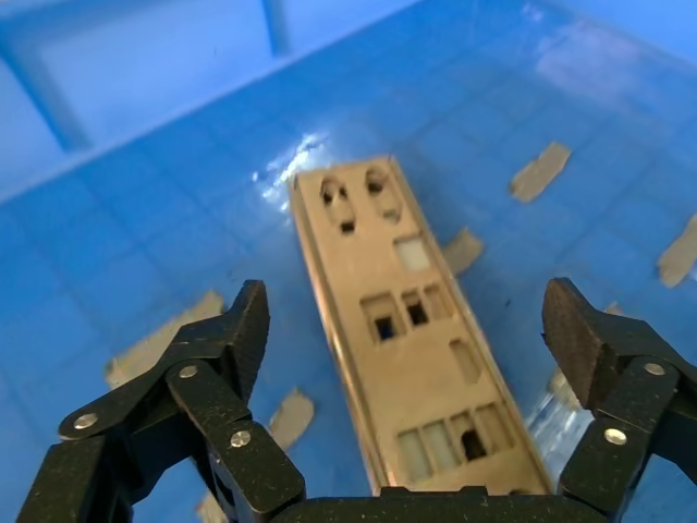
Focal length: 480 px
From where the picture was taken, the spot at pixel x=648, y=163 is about 24 centimetres away.
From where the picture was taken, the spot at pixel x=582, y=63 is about 29 centimetres away.
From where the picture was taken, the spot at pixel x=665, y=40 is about 28 centimetres away.
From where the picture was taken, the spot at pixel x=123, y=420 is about 10 centimetres away.
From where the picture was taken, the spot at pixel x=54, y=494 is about 8 centimetres away.
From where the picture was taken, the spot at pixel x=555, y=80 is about 29 centimetres away.
